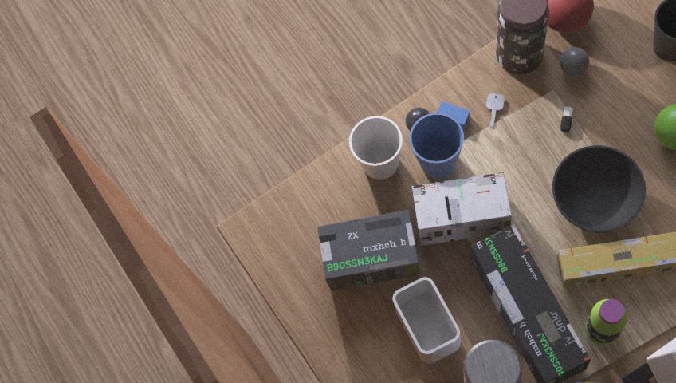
the plug at [567, 120]-the spot at [407, 15] closer to camera:
The plug at [567, 120]
the bottle at [606, 321]-the key at [494, 105] closer to camera:
The bottle
camera-to-ball at [574, 61] distance:
1.58 meters
distance the bottle at [606, 321] to the plug at [567, 120]:
0.33 meters
distance between the key at [494, 105] and the spot at [393, 160]:
0.19 meters
